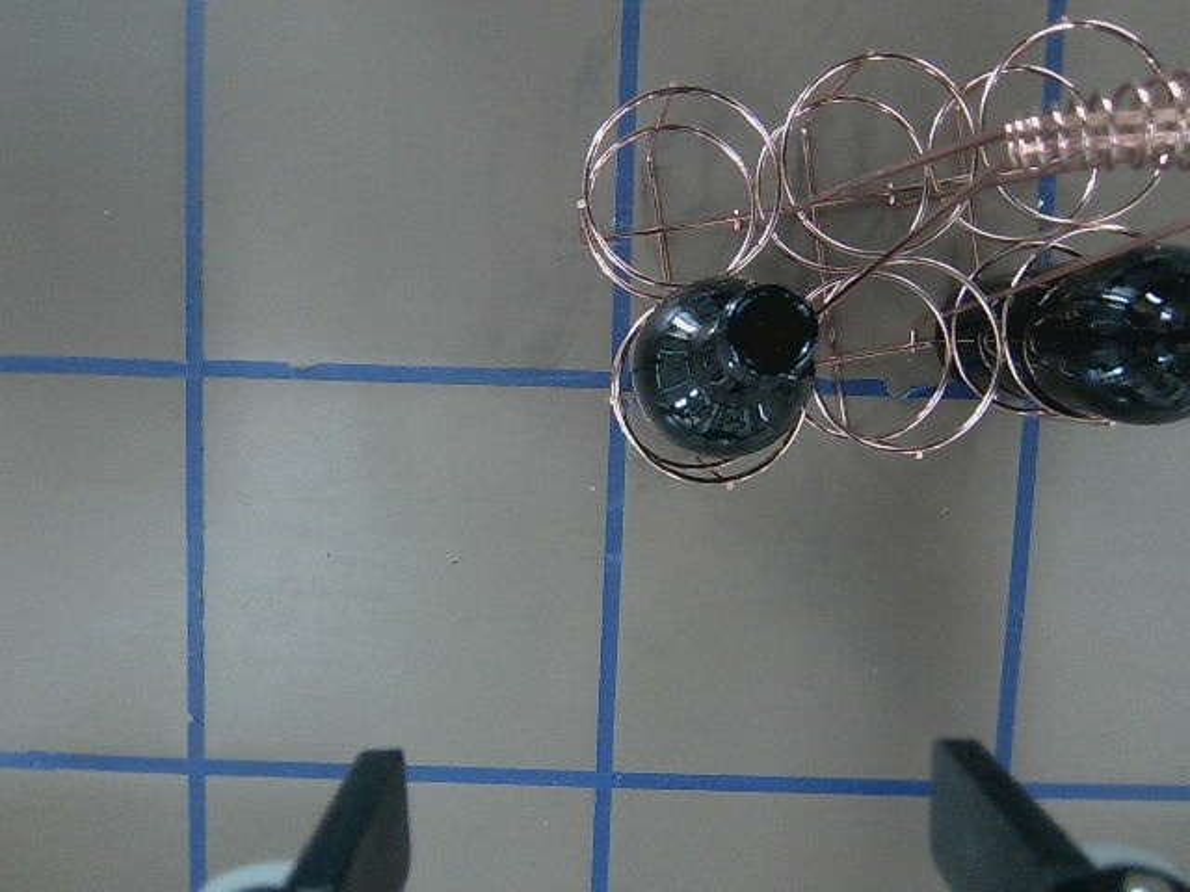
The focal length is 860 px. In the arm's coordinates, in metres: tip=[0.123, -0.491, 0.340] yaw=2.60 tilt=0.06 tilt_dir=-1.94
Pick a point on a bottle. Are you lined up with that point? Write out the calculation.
Bottle: pixel (726, 352)
Spot straight below the gripper: (628, 525)
Offset right in the image: about 0.024 m
Offset up in the image: about 0.081 m
Image right, in the arm's axes = (cos(yaw), sin(yaw)) = (cos(2.60), sin(2.60)) = (-0.857, 0.516)
Image up, in the arm's axes = (-sin(yaw), cos(yaw)) = (-0.516, -0.857)
Move = offset right * image right + offset up * image up = 0.024 * (-0.857, 0.516) + 0.081 * (-0.516, -0.857) = (-0.062, -0.057) m
New position = tip + move = (0.123, -0.491) + (-0.062, -0.057) = (0.061, -0.548) m
Distance to move = sqrt((-0.062)^2 + (-0.057)^2) = 0.084 m
Lined up (within 0.02 m)? 0.084 >= 0.02, so no
